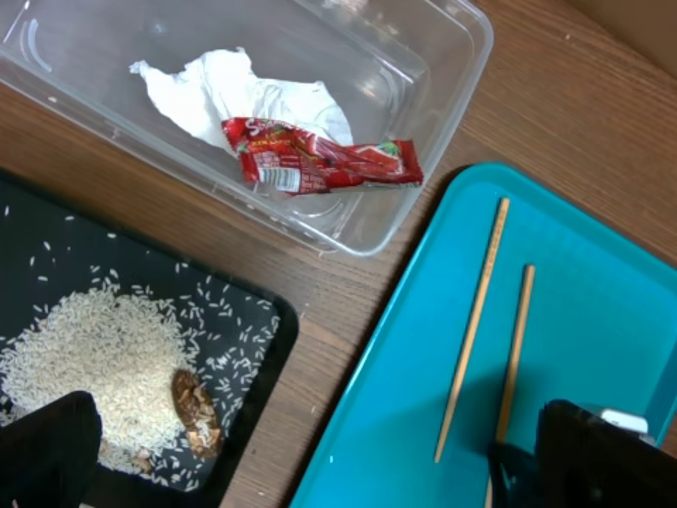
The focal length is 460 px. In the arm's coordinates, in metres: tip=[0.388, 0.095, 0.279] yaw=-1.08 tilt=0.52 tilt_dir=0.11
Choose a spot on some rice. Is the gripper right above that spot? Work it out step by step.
Rice: pixel (103, 350)
Where the gripper would land: (246, 303)
Offset right in the image ≈ -0.107 m
Offset up in the image ≈ -0.036 m
Image right, in the arm's axes = (cos(yaw), sin(yaw)) = (cos(-1.08), sin(-1.08)) = (0.471, -0.882)
Image up, in the arm's axes = (-sin(yaw), cos(yaw)) = (0.882, 0.471)
Move = offset right × image right + offset up × image up = -0.107 × (0.471, -0.882) + (-0.036) × (0.882, 0.471) = (-0.082, 0.077) m
Goal = tip + move = (0.388, 0.095) + (-0.082, 0.077) = (0.306, 0.172) m
Length of the move = √((-0.082)² + 0.077²) = 0.112 m
Lined up (within 0.02 m)? 0.112 ≥ 0.02, so no
